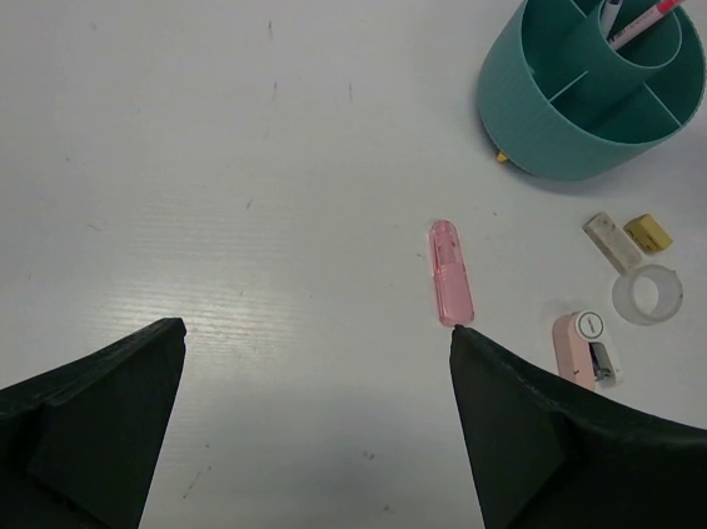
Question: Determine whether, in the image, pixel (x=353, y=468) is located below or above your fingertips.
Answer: Below

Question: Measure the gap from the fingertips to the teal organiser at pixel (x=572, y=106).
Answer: 13.0in

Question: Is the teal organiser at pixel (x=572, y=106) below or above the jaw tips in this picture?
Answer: Above

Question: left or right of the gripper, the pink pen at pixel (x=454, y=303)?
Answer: Right

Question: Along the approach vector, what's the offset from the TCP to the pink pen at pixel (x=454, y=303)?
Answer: 5.8in

